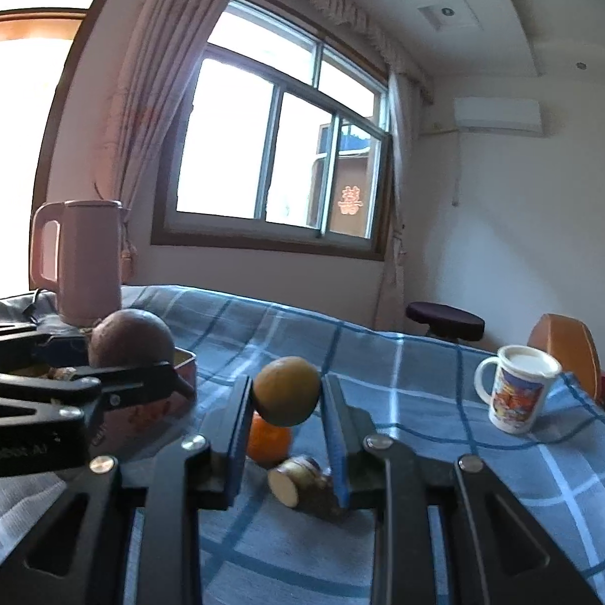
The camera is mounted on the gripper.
Input: How much jaw opening does the smaller brown-yellow round fruit at (288, 384) require, in centimeters? Tell me briefly.
Output: To fit around the smaller brown-yellow round fruit at (288, 384), the fingers should spread 2.4 centimeters.
Input: how far away is the printed mug from the camera in this shot
(Unit: centimeters) Tell me briefly.
Output: Measured from the camera, the printed mug is 27.1 centimeters away.
Input: How far does the camera sit from the smaller brown-yellow round fruit at (288, 384), in centimeters? Tell me briefly.
Output: The smaller brown-yellow round fruit at (288, 384) appears at a camera distance of 10.9 centimeters.
